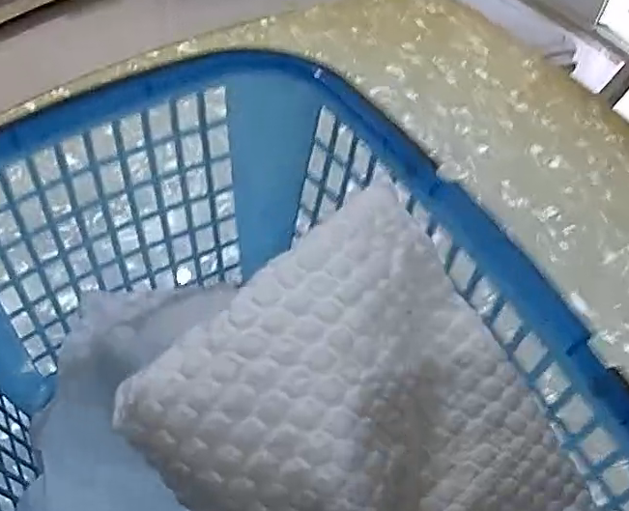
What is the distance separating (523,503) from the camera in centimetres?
12.5

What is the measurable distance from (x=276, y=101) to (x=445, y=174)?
2.99 inches

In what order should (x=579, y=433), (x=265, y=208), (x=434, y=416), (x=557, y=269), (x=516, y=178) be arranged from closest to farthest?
(x=434, y=416) < (x=579, y=433) < (x=265, y=208) < (x=557, y=269) < (x=516, y=178)

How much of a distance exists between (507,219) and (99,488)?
11.64 inches

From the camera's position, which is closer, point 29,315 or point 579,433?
point 579,433

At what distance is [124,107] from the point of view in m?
0.202

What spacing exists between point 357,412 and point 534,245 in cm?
27.4

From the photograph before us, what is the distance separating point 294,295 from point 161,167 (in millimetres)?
133

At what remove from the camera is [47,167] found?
0.645 feet

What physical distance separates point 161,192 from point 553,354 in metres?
0.160

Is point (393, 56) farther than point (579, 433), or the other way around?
point (393, 56)

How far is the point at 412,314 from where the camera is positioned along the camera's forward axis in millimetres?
119

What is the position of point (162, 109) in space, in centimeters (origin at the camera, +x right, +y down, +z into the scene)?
(-5.5, -5.6, 21.1)

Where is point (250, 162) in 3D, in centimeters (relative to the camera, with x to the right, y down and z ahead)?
(-2.6, -3.9, 24.0)

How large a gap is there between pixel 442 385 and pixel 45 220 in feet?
0.526

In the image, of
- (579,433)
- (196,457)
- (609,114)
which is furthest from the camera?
(609,114)

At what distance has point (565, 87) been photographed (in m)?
0.478

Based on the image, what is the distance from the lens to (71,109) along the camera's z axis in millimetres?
193

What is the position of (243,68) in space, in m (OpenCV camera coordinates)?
(-0.027, -0.072, 0.216)

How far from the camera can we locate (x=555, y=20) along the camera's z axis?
5.283ft

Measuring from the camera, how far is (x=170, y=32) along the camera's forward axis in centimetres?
131.1

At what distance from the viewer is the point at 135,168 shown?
22.0cm
